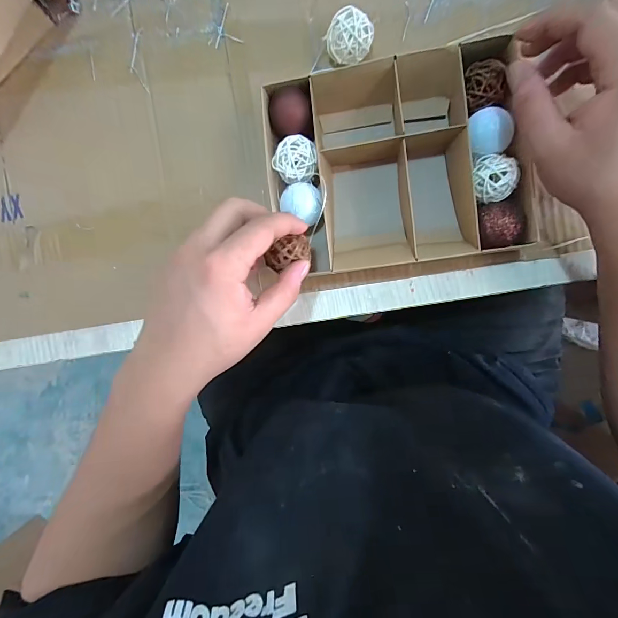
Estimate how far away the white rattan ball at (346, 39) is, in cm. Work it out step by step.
Endpoints: (349, 5), (349, 66)
Actual size ~ 5.2 cm
Apparent size = 66 - 5 = 61 px
Focal length ~ 360 px
Depth = focal length * actual size / apparent size = 360 * 5.2 / 61 = 30.7 cm
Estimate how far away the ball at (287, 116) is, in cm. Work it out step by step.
Endpoints: (290, 85), (290, 135)
Actual size ~ 4.5 cm
Apparent size = 135 - 85 = 50 px
Depth = focal length * actual size / apparent size = 360 * 4.5 / 50 = 32.4 cm
